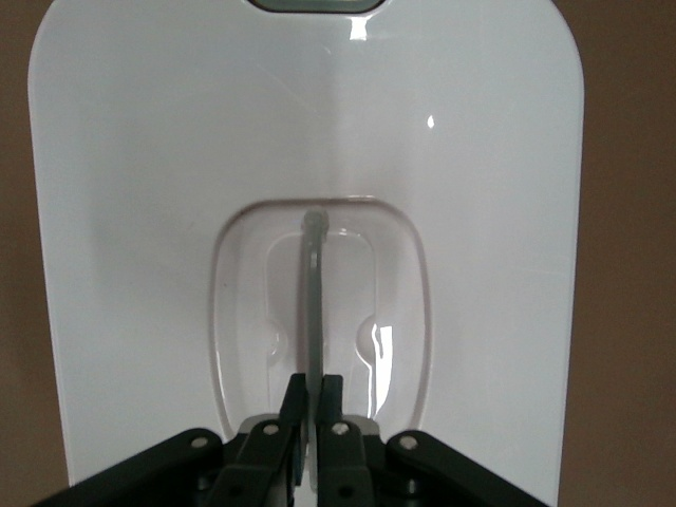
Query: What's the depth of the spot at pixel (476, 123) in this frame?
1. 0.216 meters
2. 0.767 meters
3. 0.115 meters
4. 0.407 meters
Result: 1
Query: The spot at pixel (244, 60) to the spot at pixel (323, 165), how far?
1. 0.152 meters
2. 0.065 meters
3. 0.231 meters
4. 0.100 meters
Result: 2
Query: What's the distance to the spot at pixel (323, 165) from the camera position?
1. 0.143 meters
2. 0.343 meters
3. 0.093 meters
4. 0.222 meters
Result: 4
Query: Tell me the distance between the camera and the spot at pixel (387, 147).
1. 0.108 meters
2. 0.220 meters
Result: 2
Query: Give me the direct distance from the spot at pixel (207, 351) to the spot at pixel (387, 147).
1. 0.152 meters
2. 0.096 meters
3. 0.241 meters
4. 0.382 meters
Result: 1
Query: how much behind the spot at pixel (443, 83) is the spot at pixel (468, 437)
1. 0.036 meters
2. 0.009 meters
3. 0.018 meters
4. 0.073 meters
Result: 1
